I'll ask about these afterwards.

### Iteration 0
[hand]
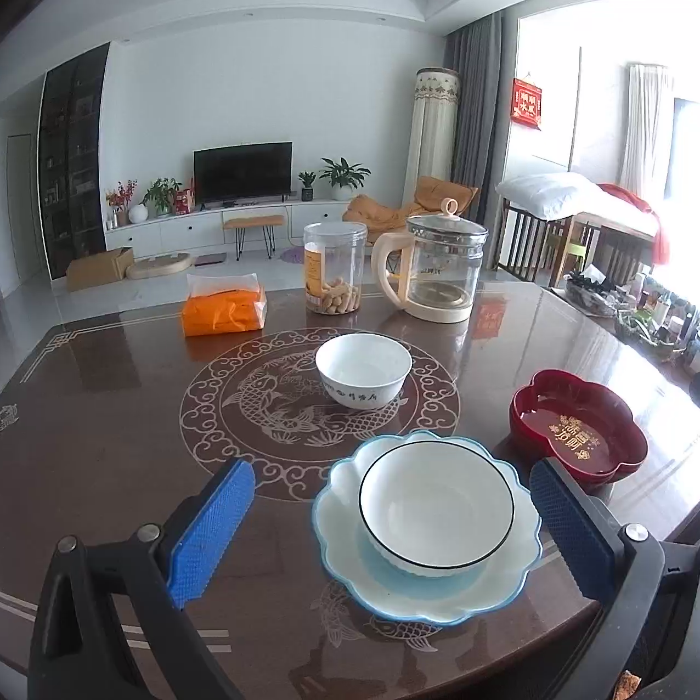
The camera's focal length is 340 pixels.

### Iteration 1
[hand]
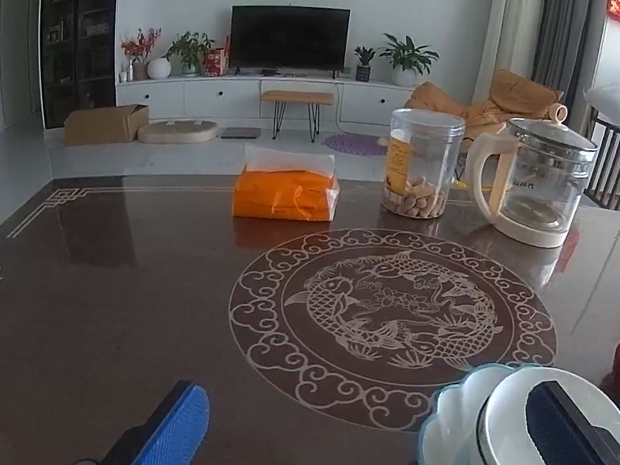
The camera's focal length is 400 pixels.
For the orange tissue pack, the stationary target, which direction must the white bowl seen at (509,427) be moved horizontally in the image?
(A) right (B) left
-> (B)
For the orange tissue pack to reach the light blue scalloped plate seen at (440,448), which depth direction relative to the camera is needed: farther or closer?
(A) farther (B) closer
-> (B)
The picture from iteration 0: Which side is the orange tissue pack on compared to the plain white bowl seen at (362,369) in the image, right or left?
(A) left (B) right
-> (A)
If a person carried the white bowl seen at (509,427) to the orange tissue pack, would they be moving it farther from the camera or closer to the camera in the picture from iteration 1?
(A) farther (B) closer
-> (A)
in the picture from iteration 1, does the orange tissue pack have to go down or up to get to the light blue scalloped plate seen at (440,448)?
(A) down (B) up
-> (A)
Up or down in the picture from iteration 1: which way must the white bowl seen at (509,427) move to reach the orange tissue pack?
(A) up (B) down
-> (A)
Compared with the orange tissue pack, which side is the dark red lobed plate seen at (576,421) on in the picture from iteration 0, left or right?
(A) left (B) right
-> (B)
